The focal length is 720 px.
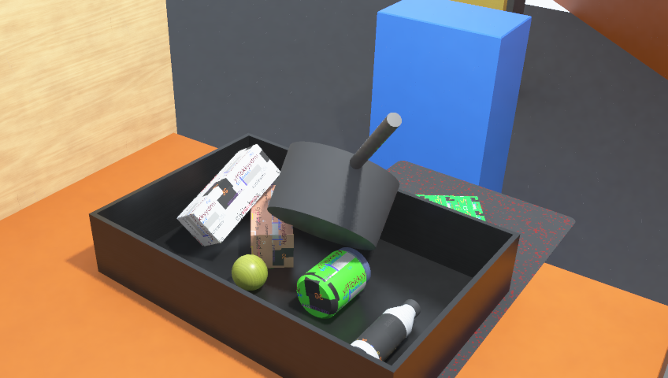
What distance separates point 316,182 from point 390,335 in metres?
0.260

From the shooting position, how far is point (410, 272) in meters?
1.290

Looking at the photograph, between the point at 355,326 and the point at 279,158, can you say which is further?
the point at 279,158

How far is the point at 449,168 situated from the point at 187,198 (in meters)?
1.386

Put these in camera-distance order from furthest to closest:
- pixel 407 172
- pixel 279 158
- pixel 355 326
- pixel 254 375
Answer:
pixel 407 172 > pixel 279 158 > pixel 355 326 > pixel 254 375

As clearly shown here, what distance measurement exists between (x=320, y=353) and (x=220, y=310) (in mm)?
188

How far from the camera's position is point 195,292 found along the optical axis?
3.637 ft

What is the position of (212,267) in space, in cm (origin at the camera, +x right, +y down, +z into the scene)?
(-21.7, 14.0, 128.3)

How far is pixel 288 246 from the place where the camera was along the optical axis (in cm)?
126.5

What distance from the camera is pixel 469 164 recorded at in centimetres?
252.8

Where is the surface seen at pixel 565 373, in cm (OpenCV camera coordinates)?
(34.9, 27.9, 108.8)

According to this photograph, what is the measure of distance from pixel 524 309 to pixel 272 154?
0.579 meters

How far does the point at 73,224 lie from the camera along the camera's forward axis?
4.573ft

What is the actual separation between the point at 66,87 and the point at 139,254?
18.37 inches

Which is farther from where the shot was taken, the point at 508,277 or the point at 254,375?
the point at 508,277

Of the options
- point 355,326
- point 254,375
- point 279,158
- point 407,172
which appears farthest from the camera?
point 407,172

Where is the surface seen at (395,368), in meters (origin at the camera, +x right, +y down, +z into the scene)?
(0.079, 0.229, 0.918)

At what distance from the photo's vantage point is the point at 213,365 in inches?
42.47

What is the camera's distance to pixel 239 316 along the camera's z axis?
3.493 ft

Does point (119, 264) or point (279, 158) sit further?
point (279, 158)

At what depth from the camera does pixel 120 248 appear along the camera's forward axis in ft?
3.906

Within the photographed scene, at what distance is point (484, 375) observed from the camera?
3.543 feet

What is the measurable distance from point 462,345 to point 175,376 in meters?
0.439
